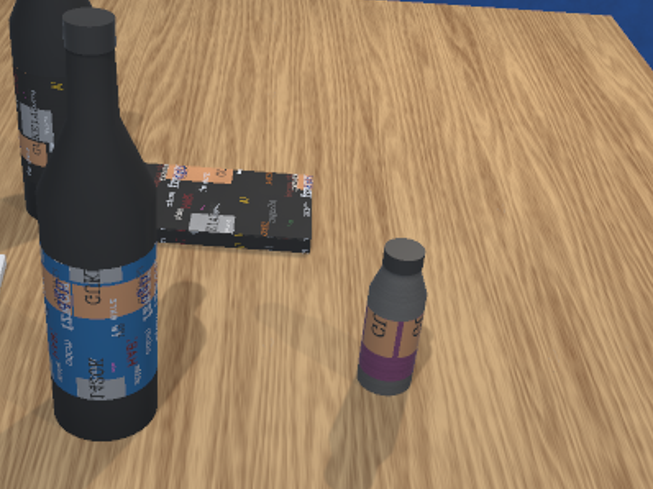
<question>Would you say the point at column 594, row 273 sits under 460 millimeters away from the camera? Write 1 for yes and 0 for no.</question>
<answer>0</answer>
<question>Would you say the book located at column 233, row 207 sits under 2000 millimeters away from the camera? Write 1 for yes and 0 for no.</question>
<answer>1</answer>
<question>Would you say the point at column 99, row 355 sits under 1600 millimeters away from the camera? Write 1 for yes and 0 for no.</question>
<answer>1</answer>
